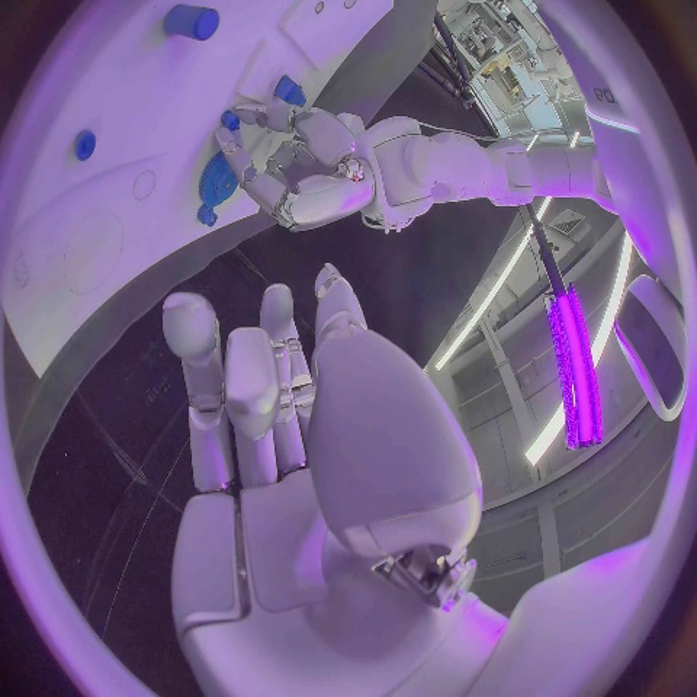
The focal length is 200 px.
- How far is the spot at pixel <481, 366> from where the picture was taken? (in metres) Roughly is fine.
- about 2.21 metres
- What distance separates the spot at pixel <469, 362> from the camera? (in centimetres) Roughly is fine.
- about 238 centimetres
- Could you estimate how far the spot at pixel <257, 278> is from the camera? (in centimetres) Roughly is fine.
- about 80 centimetres
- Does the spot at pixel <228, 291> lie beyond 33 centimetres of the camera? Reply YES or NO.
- YES
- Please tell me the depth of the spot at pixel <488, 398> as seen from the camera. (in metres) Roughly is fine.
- about 1.89 metres
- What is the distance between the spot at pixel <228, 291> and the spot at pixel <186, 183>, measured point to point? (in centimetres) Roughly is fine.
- about 64 centimetres
